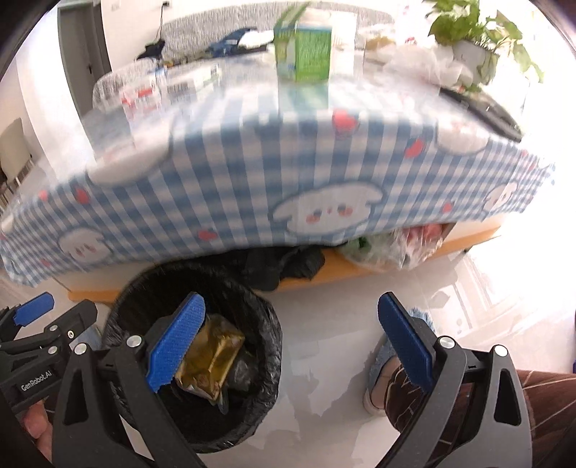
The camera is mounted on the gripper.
Input: Compute the depth of the gold wrapper at pixel (208, 364) in camera coordinates.
Options: 35 centimeters | 25 centimeters | 50 centimeters
Output: 35 centimeters
Input: What's the camera's distance to the green carton at pixel (304, 50)?
Options: 82 centimeters | 18 centimeters | 175 centimeters | 39 centimeters
Output: 18 centimeters
Input: Looking at this photo, is the blue checked tablecloth at pixel (251, 172) or the black-lined trash bin at pixel (266, 345) farther from where the picture was taken?
Options: the blue checked tablecloth | the black-lined trash bin
Output: the black-lined trash bin
Input: Need the farther of the spot at pixel (284, 94) and the spot at pixel (304, 353) from the camera.
Options: the spot at pixel (304, 353) | the spot at pixel (284, 94)
Output: the spot at pixel (304, 353)
